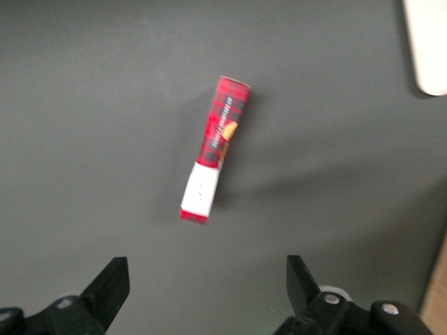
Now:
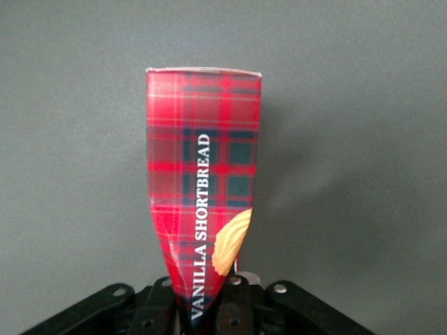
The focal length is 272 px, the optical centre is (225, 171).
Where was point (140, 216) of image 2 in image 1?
[187, 129]
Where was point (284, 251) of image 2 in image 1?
[247, 158]
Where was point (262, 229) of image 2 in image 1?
[239, 146]
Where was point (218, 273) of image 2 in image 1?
[223, 137]
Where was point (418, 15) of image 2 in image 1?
[319, 69]
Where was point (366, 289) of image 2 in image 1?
[278, 182]
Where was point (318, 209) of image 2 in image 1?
[265, 142]
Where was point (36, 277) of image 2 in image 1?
[131, 149]
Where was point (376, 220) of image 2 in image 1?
[288, 152]
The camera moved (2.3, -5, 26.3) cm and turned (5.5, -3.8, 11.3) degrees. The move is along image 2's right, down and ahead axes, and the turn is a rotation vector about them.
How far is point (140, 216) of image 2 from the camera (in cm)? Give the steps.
In image 1: (187, 129)
Lens distortion: small
Corrected for the turn = (187, 129) rotated by (-5.5, 3.8, -11.3) degrees = (201, 162)
Parallax in x = 201 - 140 = 61 px
Pixels from centre = 201 - 225 = -24 px
Depth = (focal length * move right - pixels from centre * move ahead) / parallax = (272 * 2.3 - (-24) * 26.3) / 61 = (625.6 - (-631.2)) / 61 = 1256.8 / 61 = 20.6 cm
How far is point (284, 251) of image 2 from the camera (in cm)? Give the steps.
In image 1: (247, 158)
Lens distortion: small
Corrected for the turn = (247, 158) rotated by (-5.5, 3.8, -11.3) degrees = (265, 178)
Parallax in y = 178 - 251 = -73 px
Pixels from centre = 178 - 171 = 7 px
Depth = (focal length * move down - pixels from centre * move ahead) / parallax = (272 * (-5) - 7 * 26.3) / (-73) = (-1360 - 184.1) / (-73) = -1544.1 / (-73) = 21.2 cm
